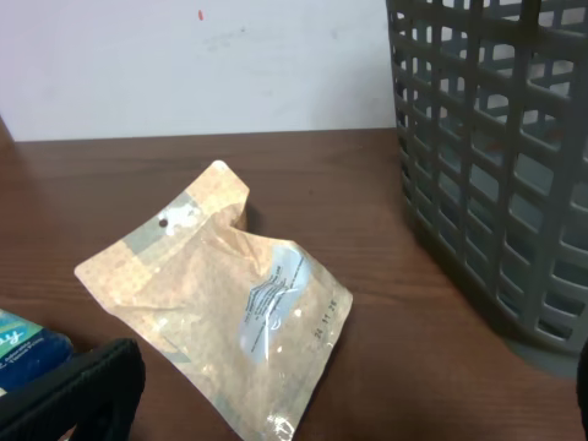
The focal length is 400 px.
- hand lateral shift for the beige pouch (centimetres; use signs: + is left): +7.7
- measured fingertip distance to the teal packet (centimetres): 23.1
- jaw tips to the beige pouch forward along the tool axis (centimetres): 15.9
